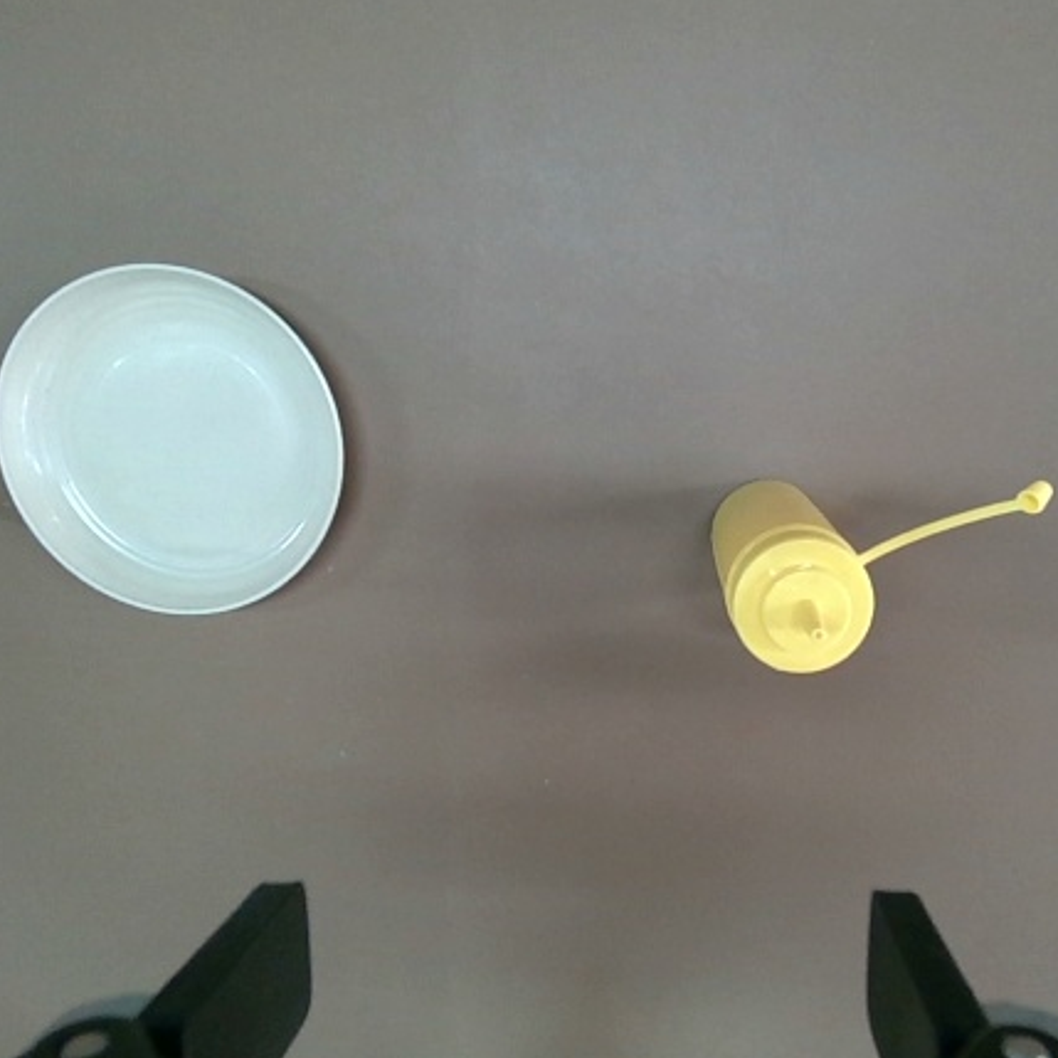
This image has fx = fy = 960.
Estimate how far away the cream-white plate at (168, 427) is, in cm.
52.2
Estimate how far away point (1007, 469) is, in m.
0.567
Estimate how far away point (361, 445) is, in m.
0.564
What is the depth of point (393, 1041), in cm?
66.2
